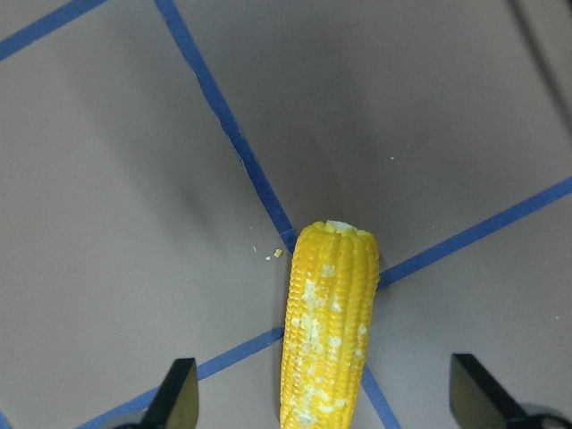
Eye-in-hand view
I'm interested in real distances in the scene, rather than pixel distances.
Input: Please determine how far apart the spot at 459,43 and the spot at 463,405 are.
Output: About 0.212m.
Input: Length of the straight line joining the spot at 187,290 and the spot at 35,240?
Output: About 0.103m.
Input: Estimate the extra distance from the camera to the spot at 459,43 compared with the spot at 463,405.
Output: About 0.120m.
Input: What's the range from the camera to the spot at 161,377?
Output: About 0.282m.
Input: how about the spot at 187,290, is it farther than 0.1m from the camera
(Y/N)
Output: Y.
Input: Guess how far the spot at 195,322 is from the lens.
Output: About 0.277m.
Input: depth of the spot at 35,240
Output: About 0.268m.
